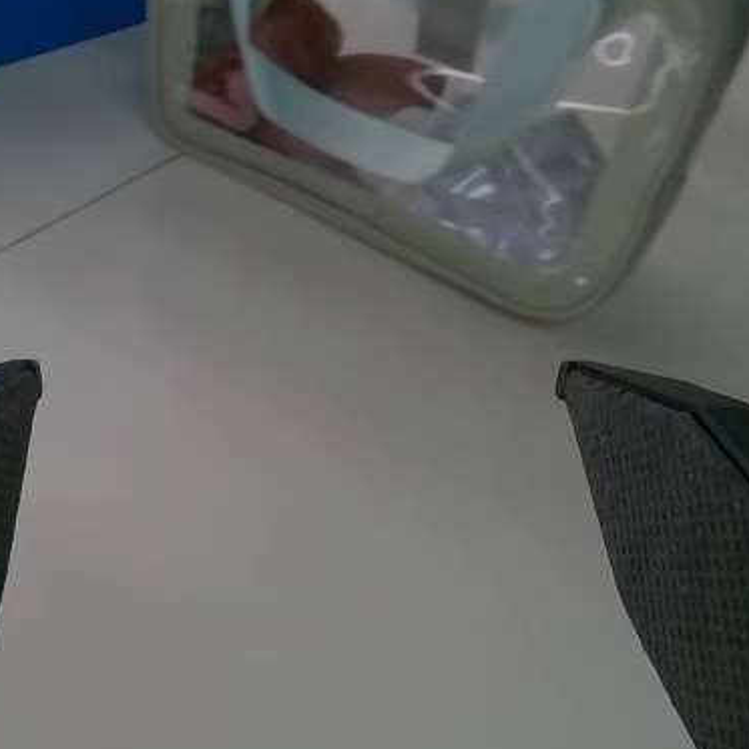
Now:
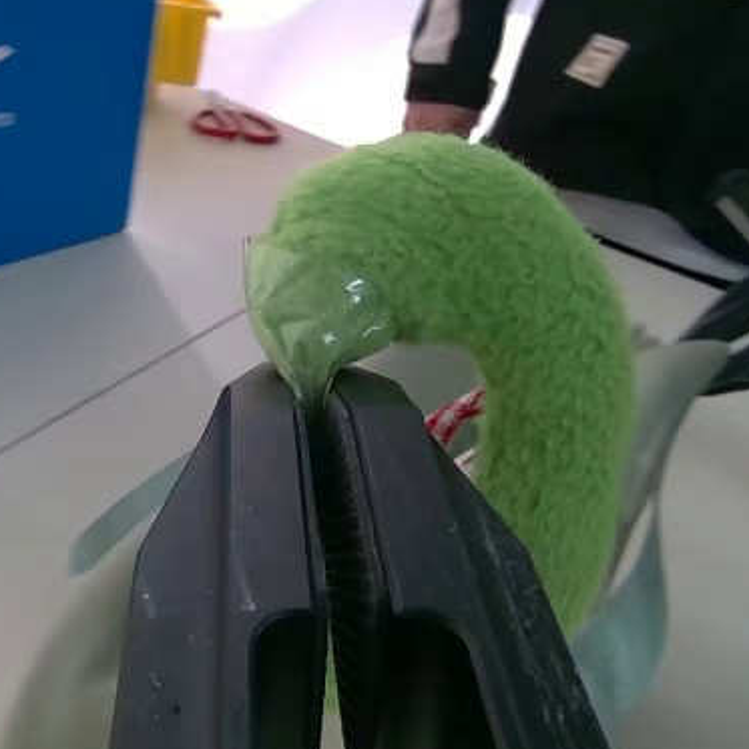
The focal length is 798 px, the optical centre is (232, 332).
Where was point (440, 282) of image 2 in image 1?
moved
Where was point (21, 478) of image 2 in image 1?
[136, 208]
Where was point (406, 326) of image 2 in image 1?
moved
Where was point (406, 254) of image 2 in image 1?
moved
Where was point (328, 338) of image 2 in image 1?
moved
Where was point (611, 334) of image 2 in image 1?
moved
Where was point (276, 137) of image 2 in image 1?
out of view
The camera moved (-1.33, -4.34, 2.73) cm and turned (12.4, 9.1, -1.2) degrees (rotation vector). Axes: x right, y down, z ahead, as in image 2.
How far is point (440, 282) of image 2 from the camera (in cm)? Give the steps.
In image 1: it moved, so can't triangulate
Estimated depth ≈ 9.6 cm
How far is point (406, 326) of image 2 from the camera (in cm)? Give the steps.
In image 1: it moved, so can't triangulate
Estimated depth ≈ 9.7 cm
